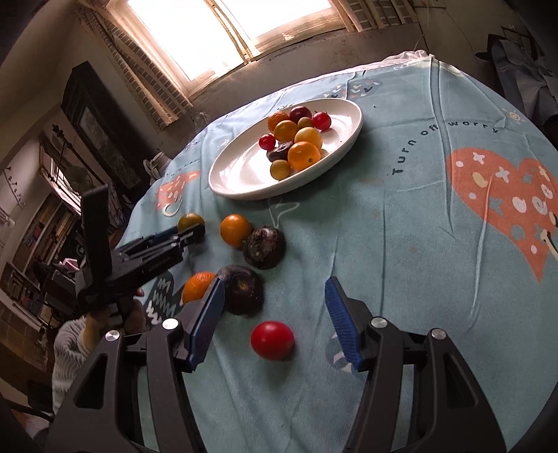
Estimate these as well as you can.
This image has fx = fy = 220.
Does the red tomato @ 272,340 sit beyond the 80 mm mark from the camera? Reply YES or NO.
YES
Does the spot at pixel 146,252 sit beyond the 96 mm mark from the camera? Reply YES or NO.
YES
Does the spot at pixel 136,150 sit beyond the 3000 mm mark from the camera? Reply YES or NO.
NO
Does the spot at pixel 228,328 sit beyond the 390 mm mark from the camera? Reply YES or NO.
NO
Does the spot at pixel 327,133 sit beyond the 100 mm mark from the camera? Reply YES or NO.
YES
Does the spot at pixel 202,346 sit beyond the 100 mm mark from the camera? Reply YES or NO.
NO
